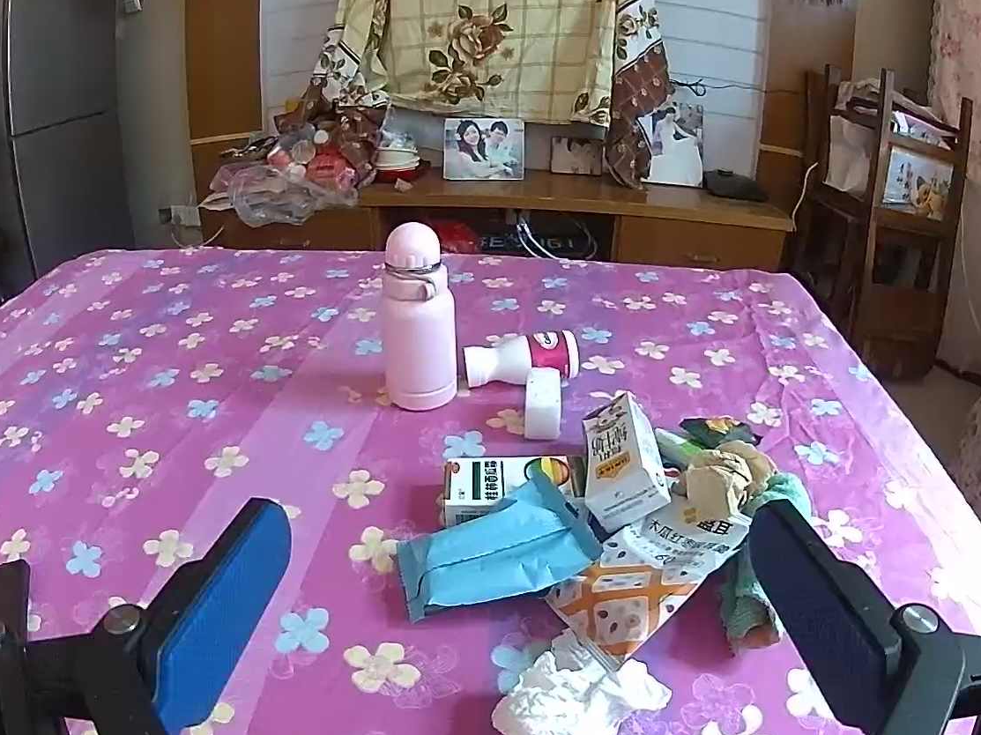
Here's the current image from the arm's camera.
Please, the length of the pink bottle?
About 17.0cm.
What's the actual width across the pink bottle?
About 6.5cm.
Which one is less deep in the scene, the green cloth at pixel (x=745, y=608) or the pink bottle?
The green cloth.
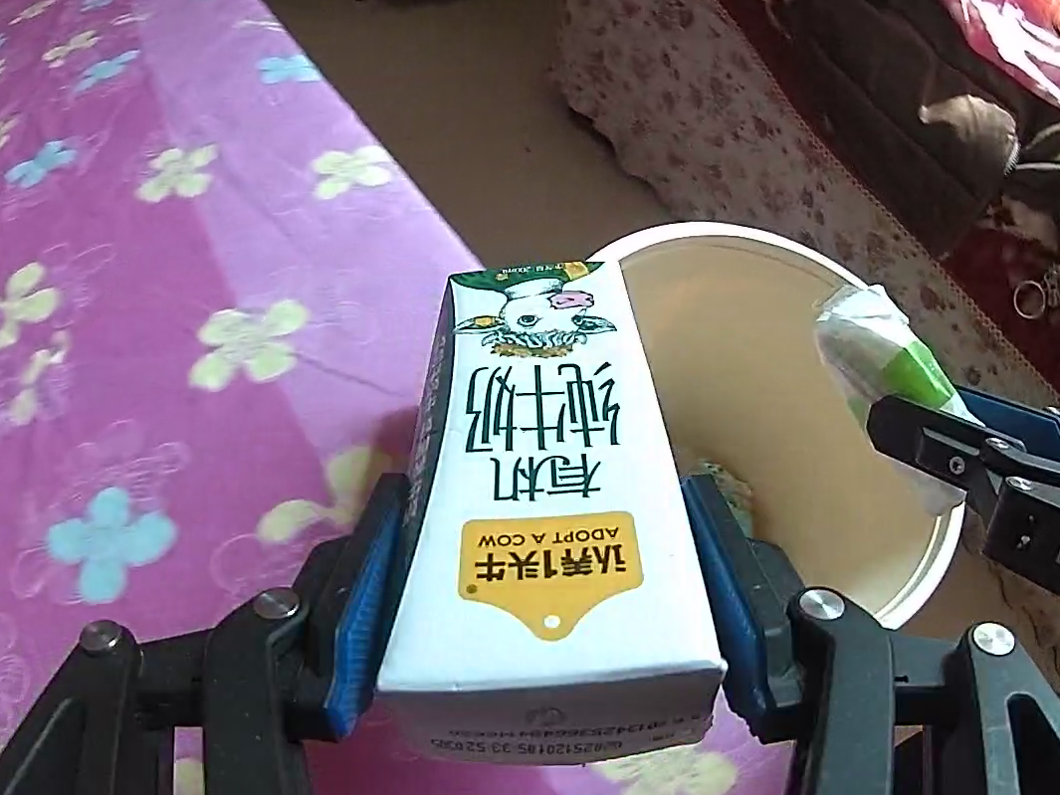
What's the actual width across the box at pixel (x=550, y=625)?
About 4.4cm.
